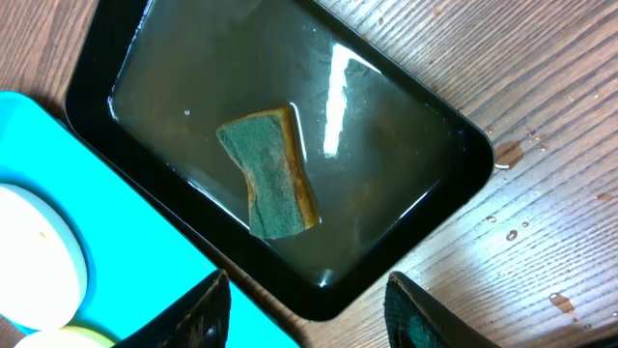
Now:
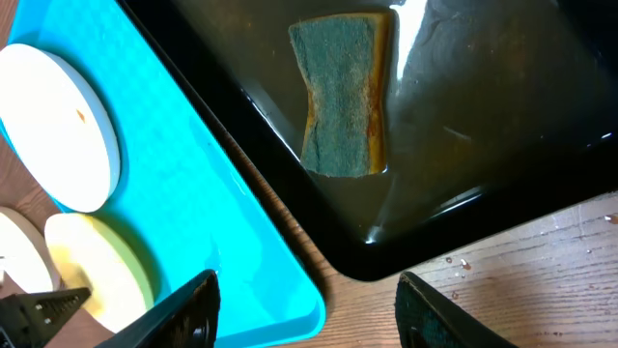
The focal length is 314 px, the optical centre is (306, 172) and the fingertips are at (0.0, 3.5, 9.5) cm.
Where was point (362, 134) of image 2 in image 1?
[292, 199]
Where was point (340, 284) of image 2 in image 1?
[313, 331]
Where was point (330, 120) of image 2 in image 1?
[264, 194]
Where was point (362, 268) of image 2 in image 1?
[324, 309]
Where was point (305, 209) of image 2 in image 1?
[264, 271]
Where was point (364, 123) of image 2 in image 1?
[291, 190]
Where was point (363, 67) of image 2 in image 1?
[279, 149]
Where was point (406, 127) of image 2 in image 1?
[324, 184]
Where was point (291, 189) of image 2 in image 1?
[248, 257]
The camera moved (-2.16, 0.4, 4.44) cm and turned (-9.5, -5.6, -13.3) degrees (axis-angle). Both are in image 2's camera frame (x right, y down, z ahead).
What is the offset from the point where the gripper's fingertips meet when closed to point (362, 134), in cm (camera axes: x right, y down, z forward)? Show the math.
In image 1: (292, 199)
Lens distortion: small
Corrected for the turn = (292, 199) rotated by (9.5, 5.6, 13.3) degrees = (323, 147)
Parallax in x = 323 - 362 = -39 px
Pixels from centre = 323 - 306 = 17 px
Depth = (focal length * move right - pixels from centre * move ahead) / parallax = (314 * (-2.16) - 17 * 4.44) / (-39) = (-678.24 - 75.48) / (-39) = -753.72 / (-39) = 19.3 cm
Right of the camera = (x - centre x) * depth / focal length = (362 - 306) * 19.3 / 314 = 3.4 cm
Down from the camera = (y - centre y) * depth / focal length = (134 - 172) * 19.3 / 314 = -2.3 cm
Offset = (right, down, depth) - fingertips = (3.4, -2.3, 19.3) - (0.0, 3.5, 9.5) = (3.4, -5.8, 9.8) cm
Is that point where the fingertips would close? no
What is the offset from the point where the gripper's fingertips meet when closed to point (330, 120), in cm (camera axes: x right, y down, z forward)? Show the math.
In image 1: (264, 194)
Lens distortion: small
Corrected for the turn = (264, 194) rotated by (9.5, 5.6, 13.3) degrees = (297, 136)
Parallax in x = 297 - 330 = -33 px
Pixels from centre = 297 - 306 = -9 px
Depth = (focal length * move right - pixels from centre * move ahead) / parallax = (314 * (-2.16) - (-9) * 4.44) / (-33) = (-678.24 - (-39.96)) / (-33) = -638.28 / (-33) = 19.3 cm
Right of the camera = (x - centre x) * depth / focal length = (330 - 306) * 19.3 / 314 = 1.5 cm
Down from the camera = (y - centre y) * depth / focal length = (120 - 172) * 19.3 / 314 = -3.2 cm
Offset = (right, down, depth) - fingertips = (1.5, -3.2, 19.3) - (0.0, 3.5, 9.5) = (1.5, -6.7, 9.8) cm
Is that point where the fingertips would close? no
